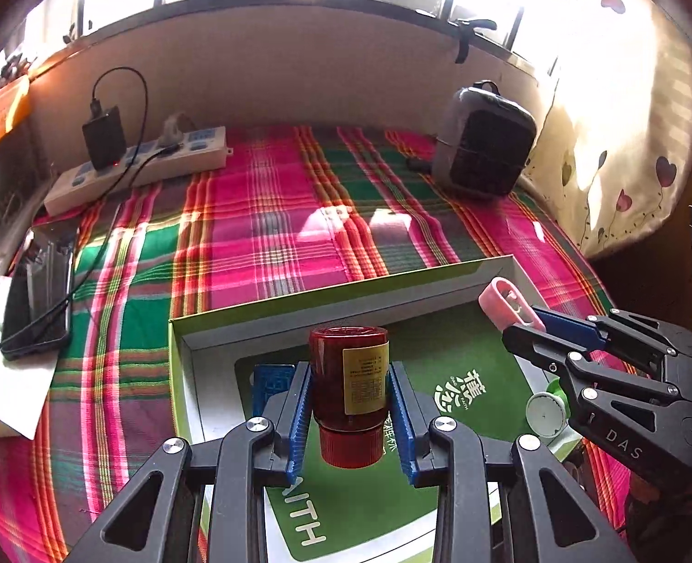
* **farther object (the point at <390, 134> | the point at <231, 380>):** The point at <390, 134>
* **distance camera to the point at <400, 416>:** 84 millimeters
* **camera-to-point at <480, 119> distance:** 238 millimeters
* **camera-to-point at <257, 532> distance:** 41 millimeters
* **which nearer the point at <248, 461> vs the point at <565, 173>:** The point at <248, 461>
